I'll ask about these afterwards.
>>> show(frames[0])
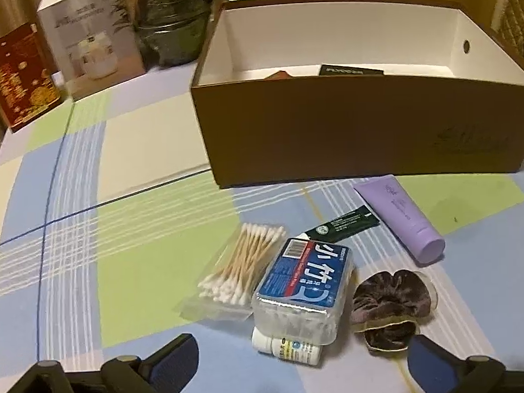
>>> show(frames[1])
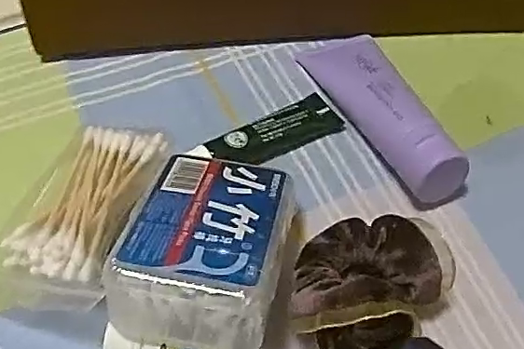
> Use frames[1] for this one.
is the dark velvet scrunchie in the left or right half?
right
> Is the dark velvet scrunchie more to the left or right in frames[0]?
right
